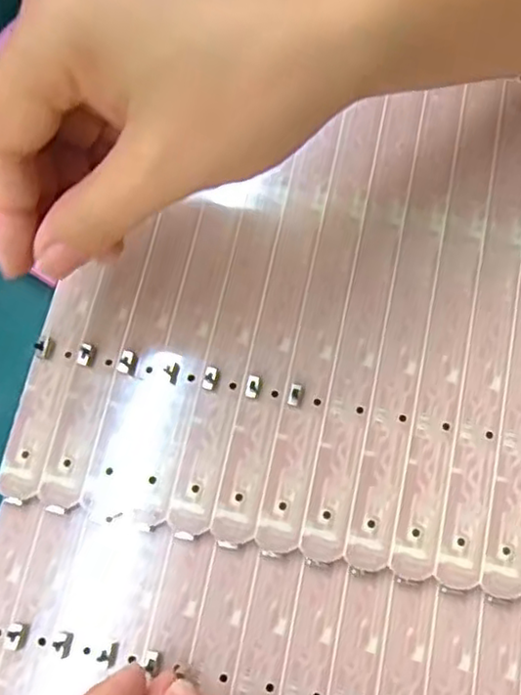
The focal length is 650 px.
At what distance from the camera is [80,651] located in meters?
0.24

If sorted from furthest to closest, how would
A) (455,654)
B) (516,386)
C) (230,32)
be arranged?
(516,386) → (455,654) → (230,32)

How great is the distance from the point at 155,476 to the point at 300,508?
5.8 cm

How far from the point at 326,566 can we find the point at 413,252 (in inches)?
5.26

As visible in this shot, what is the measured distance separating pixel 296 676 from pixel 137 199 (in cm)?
17.5

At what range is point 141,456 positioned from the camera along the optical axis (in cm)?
25.9

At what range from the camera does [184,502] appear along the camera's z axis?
252 millimetres

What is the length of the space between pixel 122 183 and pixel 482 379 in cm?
15.4

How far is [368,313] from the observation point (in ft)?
0.88

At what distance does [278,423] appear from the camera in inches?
10.15

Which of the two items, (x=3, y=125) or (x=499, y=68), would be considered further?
(x=499, y=68)

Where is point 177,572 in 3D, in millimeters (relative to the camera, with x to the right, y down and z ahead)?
(-31, 86, 248)

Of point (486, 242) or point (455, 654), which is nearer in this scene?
point (455, 654)

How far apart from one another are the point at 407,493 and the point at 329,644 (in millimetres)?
63

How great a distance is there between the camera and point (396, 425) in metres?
0.25

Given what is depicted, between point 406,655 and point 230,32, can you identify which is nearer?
point 230,32

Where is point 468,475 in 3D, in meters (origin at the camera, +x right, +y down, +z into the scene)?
(0.081, 0.050, 0.246)

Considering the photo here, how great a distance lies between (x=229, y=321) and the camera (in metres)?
0.27

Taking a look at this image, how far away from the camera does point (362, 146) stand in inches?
11.49

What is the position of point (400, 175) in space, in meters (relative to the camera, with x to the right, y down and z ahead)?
(0.062, -0.075, 0.288)

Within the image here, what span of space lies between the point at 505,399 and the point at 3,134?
198mm

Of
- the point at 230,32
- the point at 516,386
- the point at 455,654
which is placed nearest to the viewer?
the point at 230,32

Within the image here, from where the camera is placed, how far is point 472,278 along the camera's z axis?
27.1 cm
